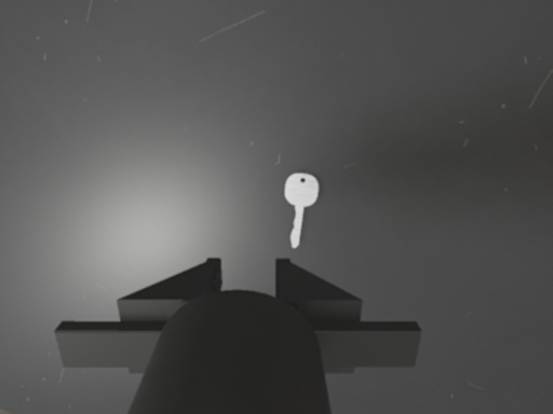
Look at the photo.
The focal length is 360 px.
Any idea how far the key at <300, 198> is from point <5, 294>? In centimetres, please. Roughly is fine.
approximately 29 cm

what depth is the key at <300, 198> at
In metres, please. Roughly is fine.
approximately 0.27 m

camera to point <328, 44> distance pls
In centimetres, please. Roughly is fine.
approximately 25 cm

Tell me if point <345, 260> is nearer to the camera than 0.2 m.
no

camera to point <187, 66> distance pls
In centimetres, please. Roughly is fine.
approximately 27 cm

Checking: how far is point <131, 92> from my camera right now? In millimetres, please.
approximately 277 mm

